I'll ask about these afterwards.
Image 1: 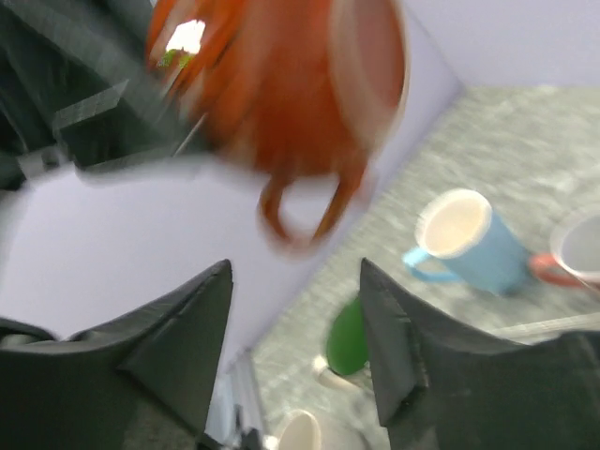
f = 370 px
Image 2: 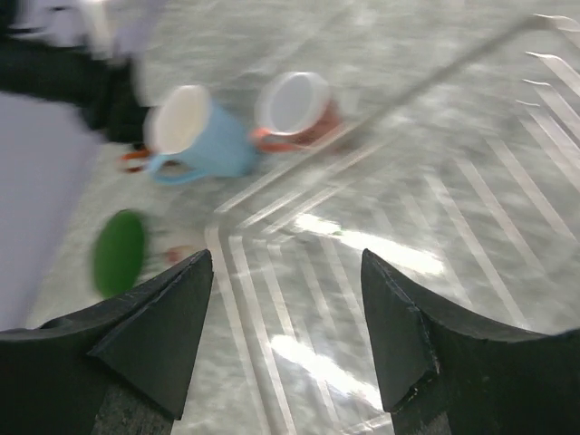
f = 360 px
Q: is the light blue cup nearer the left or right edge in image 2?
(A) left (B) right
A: A
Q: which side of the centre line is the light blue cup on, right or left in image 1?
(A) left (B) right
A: B
